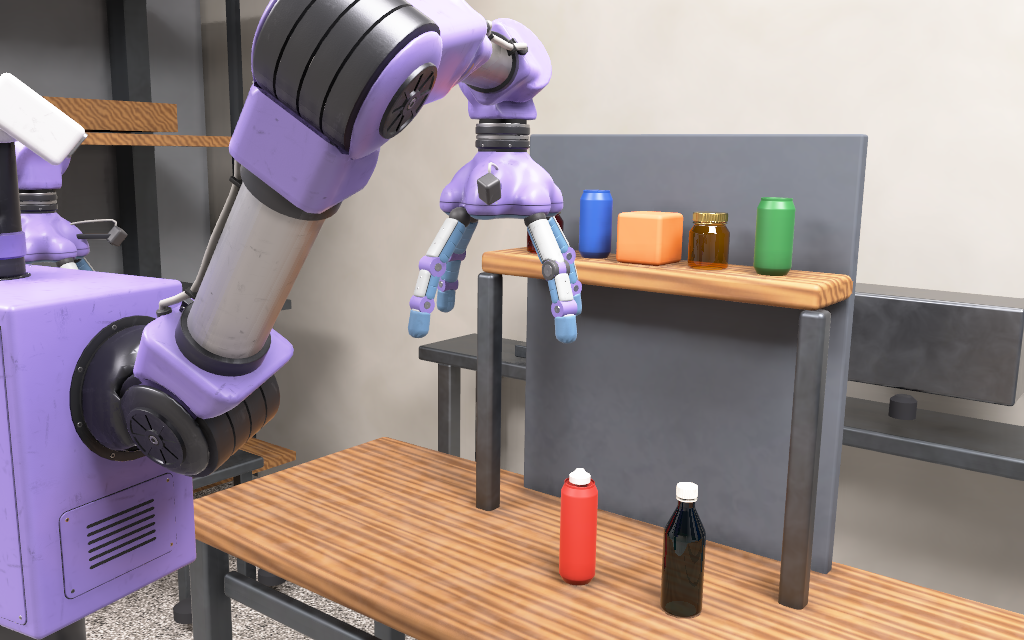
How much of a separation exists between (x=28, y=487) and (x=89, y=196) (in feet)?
11.017

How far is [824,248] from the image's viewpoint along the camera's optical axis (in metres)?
1.450

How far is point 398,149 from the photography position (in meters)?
3.446

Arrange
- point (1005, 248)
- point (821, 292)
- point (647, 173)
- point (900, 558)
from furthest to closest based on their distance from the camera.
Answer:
point (900, 558) → point (1005, 248) → point (647, 173) → point (821, 292)

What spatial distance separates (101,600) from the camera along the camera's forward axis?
848mm

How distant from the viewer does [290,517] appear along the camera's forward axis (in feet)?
5.661

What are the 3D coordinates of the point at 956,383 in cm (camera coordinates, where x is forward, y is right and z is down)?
(203.7, 100.6, 14.4)

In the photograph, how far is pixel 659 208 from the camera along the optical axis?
161.9 centimetres

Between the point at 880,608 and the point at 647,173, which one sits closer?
the point at 880,608

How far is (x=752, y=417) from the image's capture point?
1565mm

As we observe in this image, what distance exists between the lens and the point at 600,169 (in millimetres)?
1682

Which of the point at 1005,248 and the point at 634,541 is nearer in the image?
the point at 634,541

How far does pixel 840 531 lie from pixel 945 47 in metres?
1.345

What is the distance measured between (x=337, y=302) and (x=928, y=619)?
9.225 ft

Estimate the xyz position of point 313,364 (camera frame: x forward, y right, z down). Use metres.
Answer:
(3.926, -0.865, 0.194)

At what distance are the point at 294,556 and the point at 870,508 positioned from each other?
1.699 metres

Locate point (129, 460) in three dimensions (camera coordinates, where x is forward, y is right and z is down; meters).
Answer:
(0.859, -0.365, 0.134)

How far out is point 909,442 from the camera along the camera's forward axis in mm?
2108

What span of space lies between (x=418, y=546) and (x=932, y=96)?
67.72 inches

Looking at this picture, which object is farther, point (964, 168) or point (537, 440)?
point (964, 168)

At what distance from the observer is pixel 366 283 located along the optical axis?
3654 mm

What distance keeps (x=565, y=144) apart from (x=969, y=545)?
5.242 feet

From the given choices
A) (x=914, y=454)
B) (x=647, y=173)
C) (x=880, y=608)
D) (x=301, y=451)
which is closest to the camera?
(x=880, y=608)
